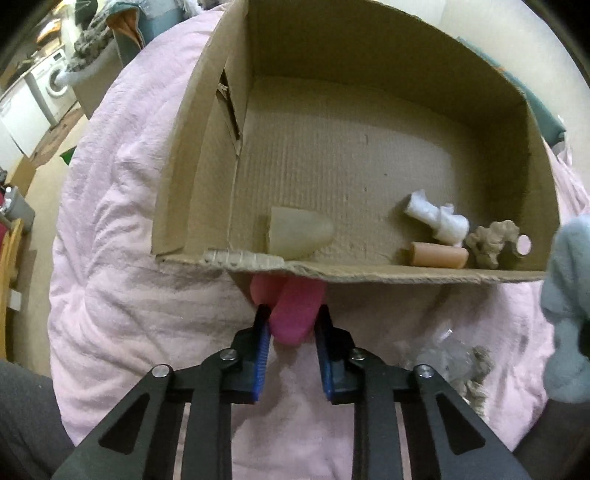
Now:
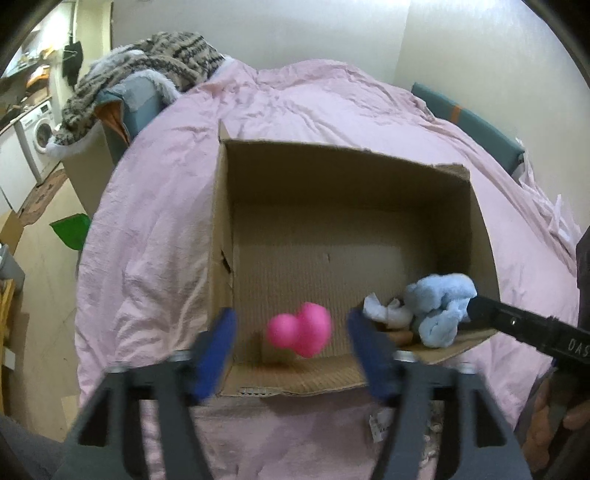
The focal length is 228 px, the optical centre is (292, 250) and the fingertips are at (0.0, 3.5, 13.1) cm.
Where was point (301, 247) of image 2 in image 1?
[334, 122]
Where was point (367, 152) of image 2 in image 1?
[423, 23]
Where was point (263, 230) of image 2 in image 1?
[287, 101]
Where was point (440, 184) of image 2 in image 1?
[497, 92]
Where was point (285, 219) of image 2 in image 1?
[316, 93]
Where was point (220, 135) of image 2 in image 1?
out of view
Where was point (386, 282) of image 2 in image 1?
[433, 187]
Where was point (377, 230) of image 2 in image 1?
[424, 129]
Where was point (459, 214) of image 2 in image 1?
[516, 136]
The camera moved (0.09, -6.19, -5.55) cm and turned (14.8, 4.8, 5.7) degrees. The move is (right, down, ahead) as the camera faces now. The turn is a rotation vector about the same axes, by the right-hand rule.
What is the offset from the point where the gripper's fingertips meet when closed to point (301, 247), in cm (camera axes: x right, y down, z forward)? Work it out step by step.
Match in image 1: (334, 122)
Lens distortion: too large to triangulate
Depth ≈ 25.4 cm
Right of the camera = (x - centre x) × depth / focal length = (301 - 292) × 25.4 / 228 = 1.0 cm
Down from the camera = (y - centre y) × depth / focal length = (247 - 250) × 25.4 / 228 = -0.3 cm
Offset = (right, down, depth) - fingertips = (1.0, -0.3, 25.4) - (0.0, 3.5, 13.1) = (1.0, -3.8, 12.3) cm
Is that point where the fingertips would close? no
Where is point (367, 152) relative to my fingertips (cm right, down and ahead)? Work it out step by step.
Match in image 1: (423, 23)
Lens distortion: too large to triangulate
Depth ≈ 18.0 cm
Right of the camera ≈ 6.7 cm
Down from the camera ≈ -8.7 cm
Offset = (right, down, depth) - fingertips = (6.7, -8.7, 18.0) - (0.0, 3.5, 13.1) = (6.7, -12.2, 4.9) cm
Is that point where the fingertips would close? no
